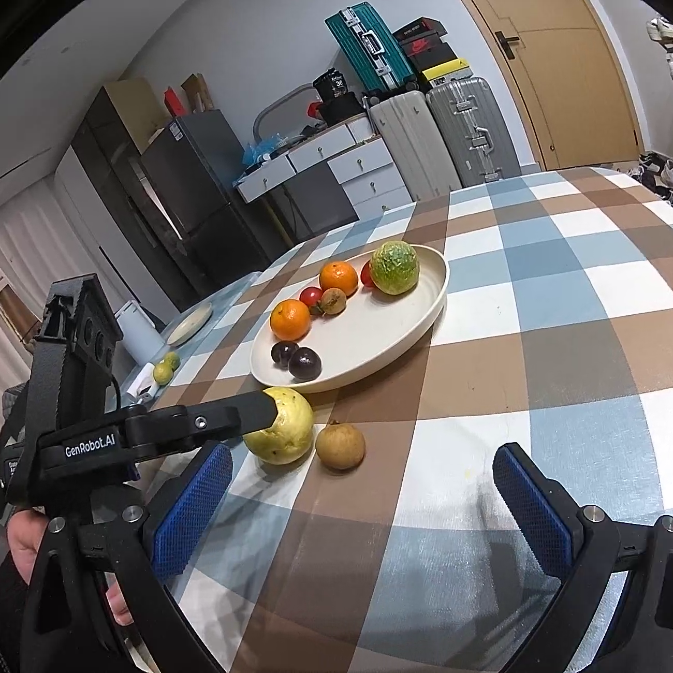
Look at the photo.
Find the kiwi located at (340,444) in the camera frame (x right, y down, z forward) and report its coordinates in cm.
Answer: (-1.2, 4.7, 16.9)
